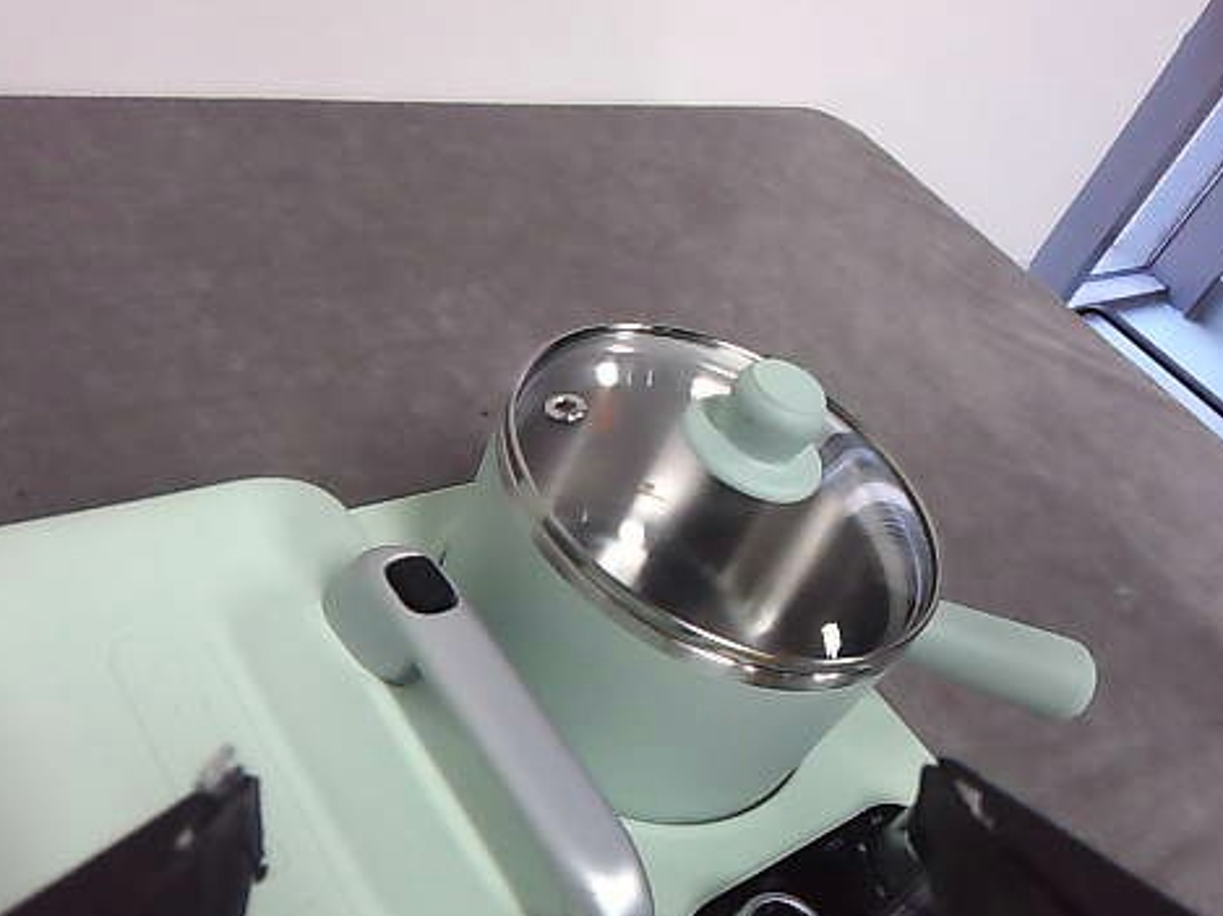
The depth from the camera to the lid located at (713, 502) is 0.374 metres.
